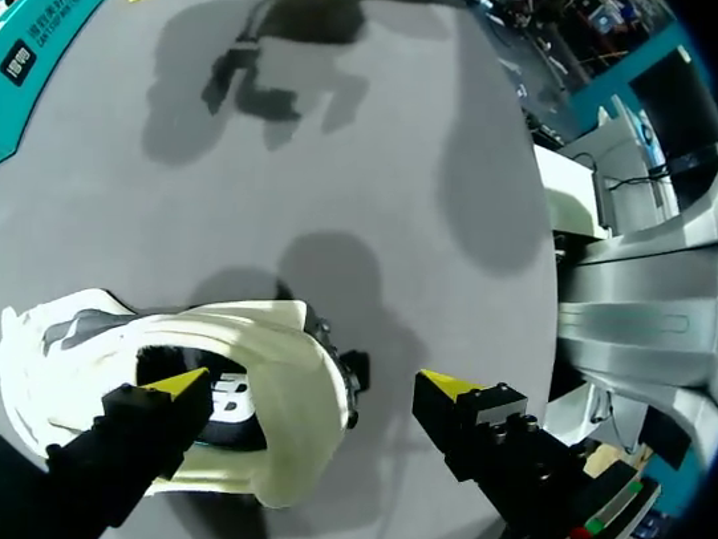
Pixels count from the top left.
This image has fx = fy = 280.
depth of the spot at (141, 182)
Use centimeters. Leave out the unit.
15.9
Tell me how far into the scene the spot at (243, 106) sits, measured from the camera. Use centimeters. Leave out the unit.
18.3
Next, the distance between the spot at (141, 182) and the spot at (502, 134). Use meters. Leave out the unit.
0.332
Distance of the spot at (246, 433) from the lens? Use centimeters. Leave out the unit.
12.1
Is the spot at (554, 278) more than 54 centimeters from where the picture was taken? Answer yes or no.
No
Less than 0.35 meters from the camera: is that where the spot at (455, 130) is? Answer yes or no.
Yes
